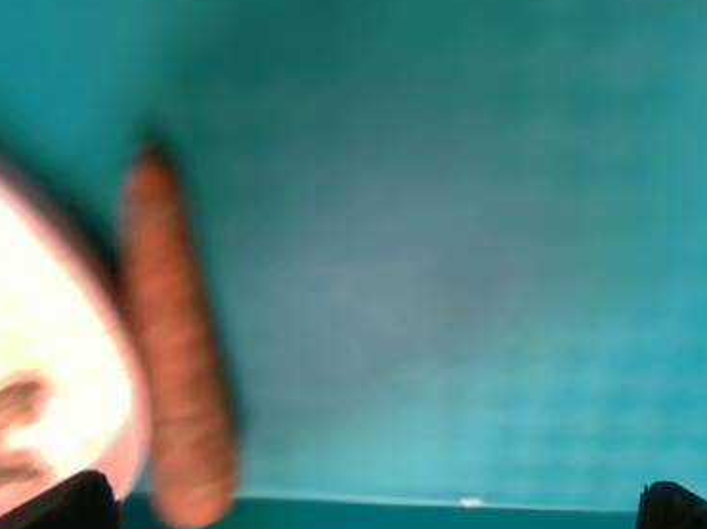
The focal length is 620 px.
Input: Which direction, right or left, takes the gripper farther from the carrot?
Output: right
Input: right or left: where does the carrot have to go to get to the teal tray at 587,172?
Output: right
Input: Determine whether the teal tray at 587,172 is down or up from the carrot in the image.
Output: up
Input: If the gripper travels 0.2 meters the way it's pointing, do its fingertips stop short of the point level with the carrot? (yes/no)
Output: no
